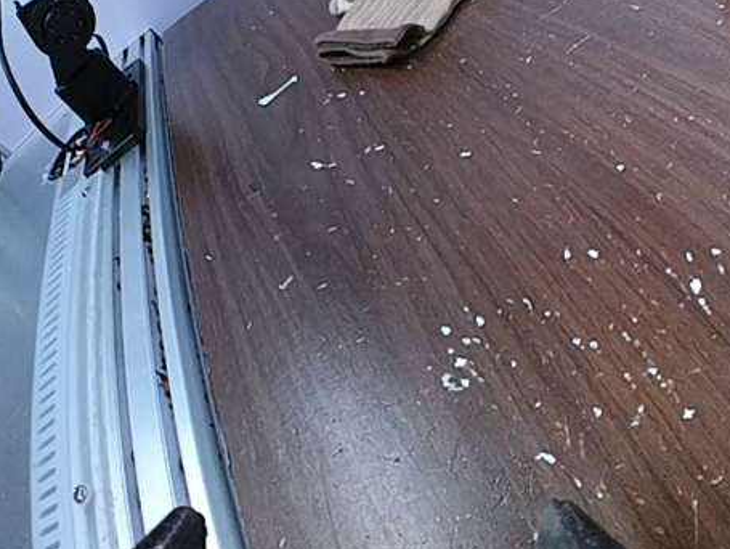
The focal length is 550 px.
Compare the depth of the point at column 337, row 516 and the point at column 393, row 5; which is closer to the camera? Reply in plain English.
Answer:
Closer: the point at column 337, row 516
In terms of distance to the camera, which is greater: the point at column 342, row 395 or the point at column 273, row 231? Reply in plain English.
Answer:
The point at column 273, row 231, it's more distant.
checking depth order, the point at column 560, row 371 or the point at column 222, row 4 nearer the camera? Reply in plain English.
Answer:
The point at column 560, row 371.
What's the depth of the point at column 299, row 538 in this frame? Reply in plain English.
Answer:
Roughly 7.0 inches.
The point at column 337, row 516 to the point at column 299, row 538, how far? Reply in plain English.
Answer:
They're about 0.7 inches apart.
